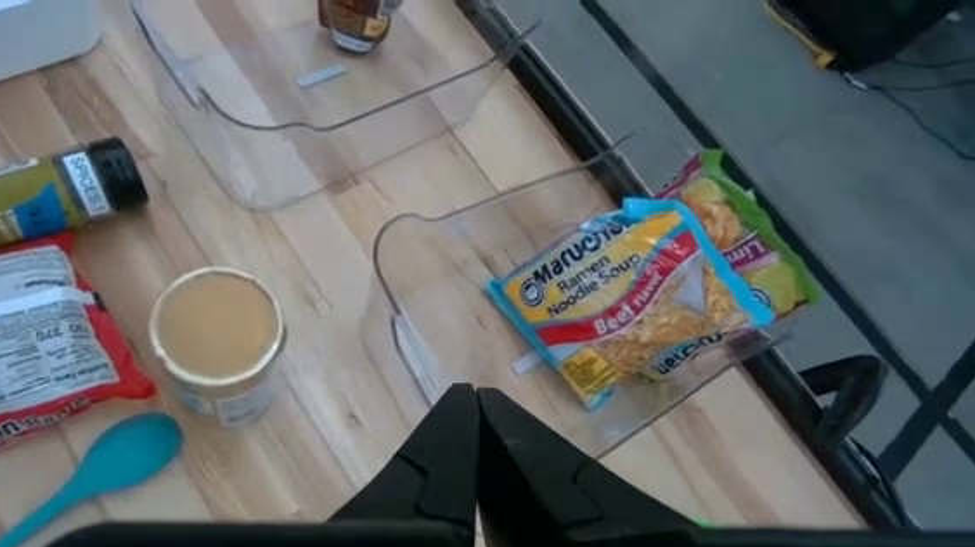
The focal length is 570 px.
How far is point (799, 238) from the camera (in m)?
1.910
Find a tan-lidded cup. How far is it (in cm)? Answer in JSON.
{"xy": [222, 388], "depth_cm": 25.0}
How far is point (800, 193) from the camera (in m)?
2.007
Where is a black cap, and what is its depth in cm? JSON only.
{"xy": [109, 154], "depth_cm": 34.4}
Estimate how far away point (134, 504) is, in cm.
31.6
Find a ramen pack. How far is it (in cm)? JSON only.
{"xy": [634, 288], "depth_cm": 35.8}
